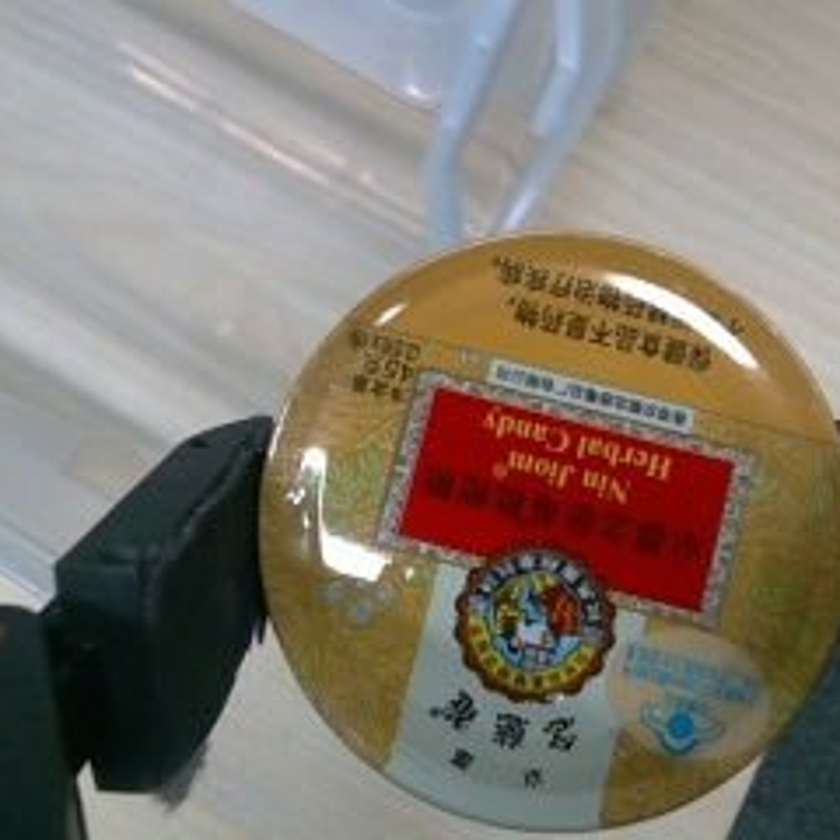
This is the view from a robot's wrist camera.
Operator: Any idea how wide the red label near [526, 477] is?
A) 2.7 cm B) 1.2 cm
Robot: B) 1.2 cm
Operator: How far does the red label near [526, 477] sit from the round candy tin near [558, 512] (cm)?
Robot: 0.5 cm
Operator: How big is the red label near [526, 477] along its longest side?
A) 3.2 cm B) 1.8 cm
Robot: A) 3.2 cm
